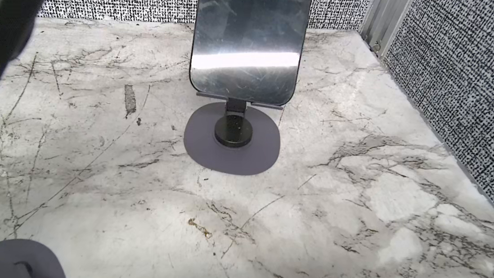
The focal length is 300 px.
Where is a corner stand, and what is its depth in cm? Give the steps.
Position in the image: (233, 145)
Edges: (186, 125), (279, 147)
Apparent size = √((279 - 186)² + (147 - 125)²) = 96 px
Real size ≈ 8.4 cm
Depth = focal length · real size / apparent size = 300 · 8.4 / 96 = 26.2 cm
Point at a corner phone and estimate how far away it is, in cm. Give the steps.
Position in the image: (249, 3)
Edges: (194, 24), (304, 42)
Apparent size = √((304 - 194)² + (42 - 24)²) = 111 px
Real size ≈ 7.2 cm
Depth = focal length · real size / apparent size = 300 · 7.2 / 111 = 19.5 cm
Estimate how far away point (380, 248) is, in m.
0.21
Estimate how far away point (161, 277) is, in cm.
18.1
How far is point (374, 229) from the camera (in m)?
0.22
